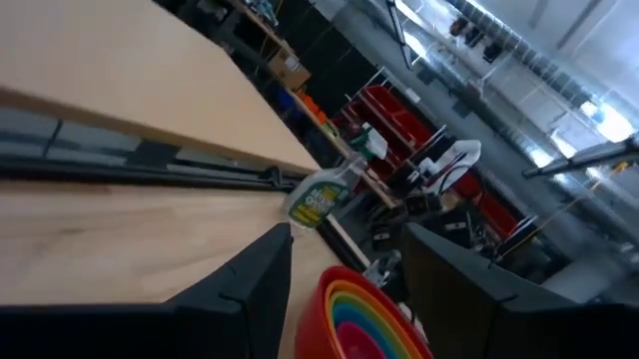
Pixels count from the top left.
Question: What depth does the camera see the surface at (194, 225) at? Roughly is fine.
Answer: approx. 47 centimetres

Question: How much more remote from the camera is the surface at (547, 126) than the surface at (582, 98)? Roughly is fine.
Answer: approx. 45 centimetres

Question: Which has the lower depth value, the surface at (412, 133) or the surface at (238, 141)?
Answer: the surface at (238, 141)

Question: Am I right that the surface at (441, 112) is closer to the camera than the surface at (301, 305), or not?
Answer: no

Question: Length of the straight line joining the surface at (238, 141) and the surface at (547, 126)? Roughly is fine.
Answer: approx. 374 centimetres

